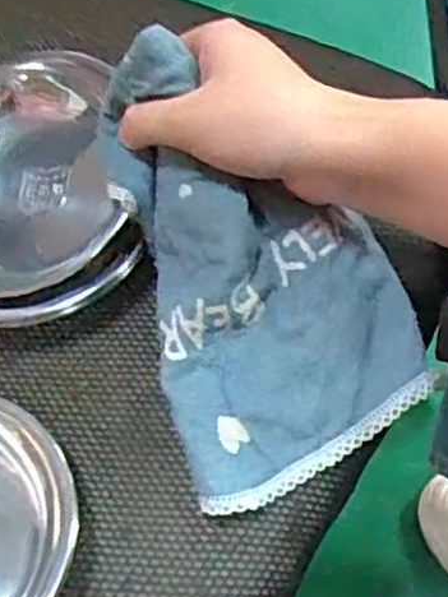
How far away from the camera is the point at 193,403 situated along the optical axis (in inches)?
15.27

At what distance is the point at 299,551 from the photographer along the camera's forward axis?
377 mm

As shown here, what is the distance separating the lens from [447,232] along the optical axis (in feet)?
1.181

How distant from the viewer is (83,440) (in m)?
0.408

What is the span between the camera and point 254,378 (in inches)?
15.22

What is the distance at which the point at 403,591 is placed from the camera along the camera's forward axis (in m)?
0.788

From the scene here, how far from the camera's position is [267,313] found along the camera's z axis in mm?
394

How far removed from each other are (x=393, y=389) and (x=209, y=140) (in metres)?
0.143

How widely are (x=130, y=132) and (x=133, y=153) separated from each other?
0.56 inches

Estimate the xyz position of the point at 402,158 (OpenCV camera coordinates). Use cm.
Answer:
(7.5, -5.8, 34.2)

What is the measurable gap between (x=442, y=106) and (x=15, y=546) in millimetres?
271

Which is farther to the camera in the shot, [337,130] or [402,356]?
[402,356]

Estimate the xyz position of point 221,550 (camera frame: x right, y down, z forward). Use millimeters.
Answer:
(-1, 117, 378)

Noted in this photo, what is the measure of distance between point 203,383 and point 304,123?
5.07 inches

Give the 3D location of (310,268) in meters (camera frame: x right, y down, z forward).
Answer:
(0.041, -0.014, 0.390)

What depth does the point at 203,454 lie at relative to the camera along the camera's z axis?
14.81 inches

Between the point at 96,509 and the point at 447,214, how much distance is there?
21.1 centimetres

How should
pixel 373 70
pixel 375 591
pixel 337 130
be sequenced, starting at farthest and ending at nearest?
pixel 375 591
pixel 373 70
pixel 337 130

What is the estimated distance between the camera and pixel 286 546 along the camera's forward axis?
0.378 m

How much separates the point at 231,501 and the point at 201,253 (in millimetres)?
116

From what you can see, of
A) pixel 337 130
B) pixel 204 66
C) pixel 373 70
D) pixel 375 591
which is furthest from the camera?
pixel 375 591

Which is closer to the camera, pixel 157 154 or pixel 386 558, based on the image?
pixel 157 154

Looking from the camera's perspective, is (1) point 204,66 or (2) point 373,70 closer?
(1) point 204,66
